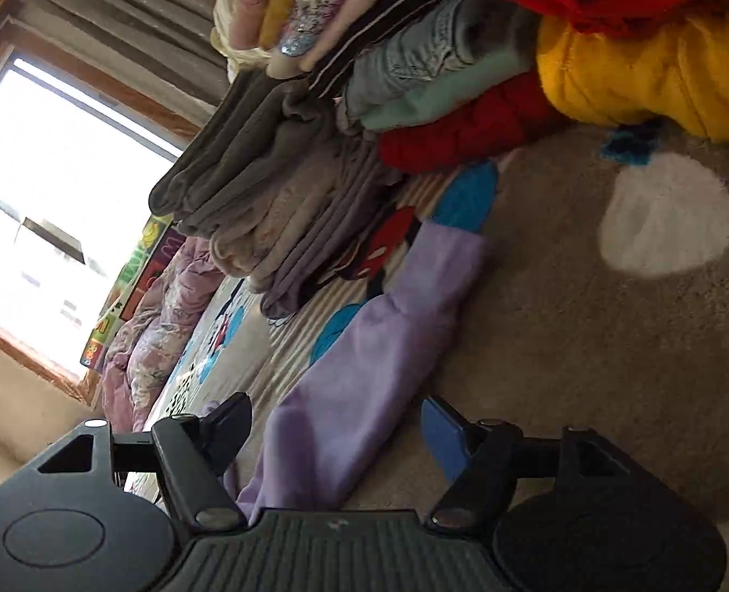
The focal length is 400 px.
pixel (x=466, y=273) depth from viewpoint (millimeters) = 192
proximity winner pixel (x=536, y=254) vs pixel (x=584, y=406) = pixel (x=584, y=406)
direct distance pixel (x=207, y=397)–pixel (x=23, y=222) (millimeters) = 1798
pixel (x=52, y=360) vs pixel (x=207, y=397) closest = pixel (x=207, y=397)
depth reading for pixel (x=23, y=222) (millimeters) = 1485
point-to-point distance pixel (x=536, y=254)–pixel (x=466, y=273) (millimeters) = 36
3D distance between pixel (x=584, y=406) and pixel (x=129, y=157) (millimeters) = 2047
